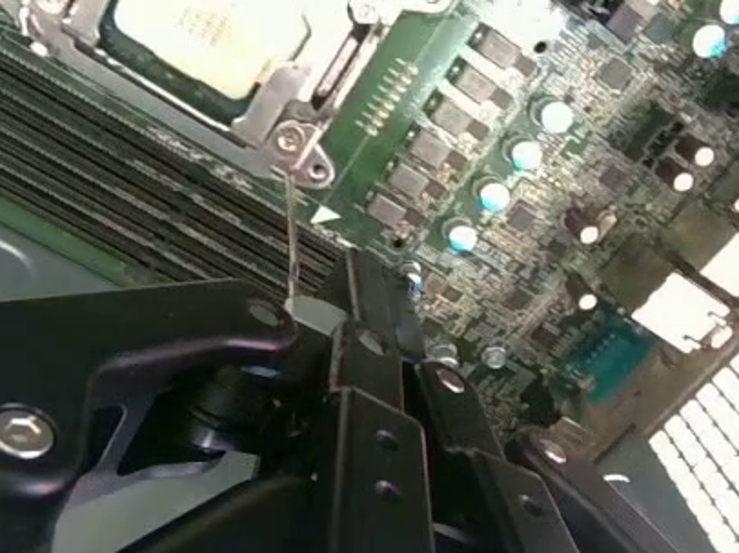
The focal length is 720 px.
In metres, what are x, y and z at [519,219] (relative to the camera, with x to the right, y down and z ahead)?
(0.045, -0.017, 0.221)

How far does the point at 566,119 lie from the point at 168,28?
10.8 cm

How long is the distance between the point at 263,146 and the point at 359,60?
0.035 meters

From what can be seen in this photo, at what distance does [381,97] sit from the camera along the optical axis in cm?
20.4

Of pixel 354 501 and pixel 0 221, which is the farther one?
pixel 0 221

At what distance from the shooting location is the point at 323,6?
187mm

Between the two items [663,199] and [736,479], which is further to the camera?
[663,199]

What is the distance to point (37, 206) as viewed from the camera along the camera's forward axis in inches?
8.17

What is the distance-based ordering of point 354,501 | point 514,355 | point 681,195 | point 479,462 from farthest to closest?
point 514,355, point 681,195, point 479,462, point 354,501

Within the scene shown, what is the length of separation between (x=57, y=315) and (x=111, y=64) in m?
0.126

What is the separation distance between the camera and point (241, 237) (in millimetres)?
217

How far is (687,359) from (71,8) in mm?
195

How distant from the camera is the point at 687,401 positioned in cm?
20.9

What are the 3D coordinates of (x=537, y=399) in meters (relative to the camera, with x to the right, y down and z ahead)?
(0.056, 0.041, 0.241)

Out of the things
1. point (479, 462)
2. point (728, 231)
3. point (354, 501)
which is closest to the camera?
point (354, 501)

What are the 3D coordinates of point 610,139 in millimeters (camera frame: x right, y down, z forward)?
(68, -39, 214)

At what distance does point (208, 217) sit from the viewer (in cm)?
21.4

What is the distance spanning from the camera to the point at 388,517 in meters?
0.077

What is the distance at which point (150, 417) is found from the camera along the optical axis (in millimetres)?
103

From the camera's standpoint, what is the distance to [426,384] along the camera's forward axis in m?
0.123

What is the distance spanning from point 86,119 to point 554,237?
0.463 feet

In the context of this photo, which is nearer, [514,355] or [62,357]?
[62,357]

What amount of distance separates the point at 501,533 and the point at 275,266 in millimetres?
147
